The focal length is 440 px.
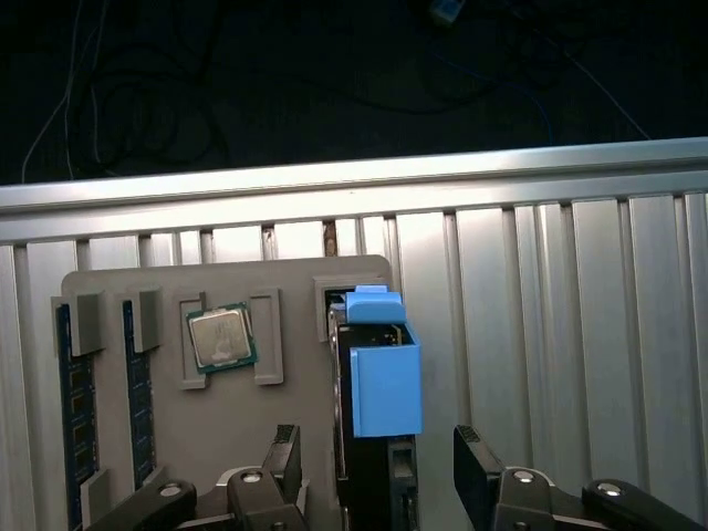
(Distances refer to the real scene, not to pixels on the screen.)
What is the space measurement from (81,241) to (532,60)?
1221 mm

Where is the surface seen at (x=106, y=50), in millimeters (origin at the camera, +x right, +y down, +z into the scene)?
(-635, -567, 1109)

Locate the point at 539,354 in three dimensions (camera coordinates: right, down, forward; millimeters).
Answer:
(124, 56, 292)

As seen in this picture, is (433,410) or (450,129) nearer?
(433,410)

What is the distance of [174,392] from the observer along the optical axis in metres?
0.275

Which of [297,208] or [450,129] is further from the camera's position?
[450,129]

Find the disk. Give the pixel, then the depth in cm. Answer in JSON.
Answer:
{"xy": [382, 382], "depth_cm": 12.7}

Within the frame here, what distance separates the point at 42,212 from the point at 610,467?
412 millimetres

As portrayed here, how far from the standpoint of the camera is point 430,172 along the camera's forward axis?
0.288 m

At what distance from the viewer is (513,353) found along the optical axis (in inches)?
11.47

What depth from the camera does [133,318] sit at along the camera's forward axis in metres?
0.251

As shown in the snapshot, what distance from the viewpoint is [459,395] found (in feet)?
0.950

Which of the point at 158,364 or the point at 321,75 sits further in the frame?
the point at 321,75

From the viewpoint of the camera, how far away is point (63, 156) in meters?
1.104

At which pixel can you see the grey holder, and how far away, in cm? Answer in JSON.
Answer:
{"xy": [166, 282], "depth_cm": 27.3}

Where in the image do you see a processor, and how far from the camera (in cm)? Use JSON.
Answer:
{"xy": [221, 336], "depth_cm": 26.4}

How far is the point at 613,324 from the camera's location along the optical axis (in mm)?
294

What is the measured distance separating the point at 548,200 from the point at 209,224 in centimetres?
22.5

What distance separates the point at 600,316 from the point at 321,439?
0.666 ft

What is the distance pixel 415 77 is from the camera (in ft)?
3.752
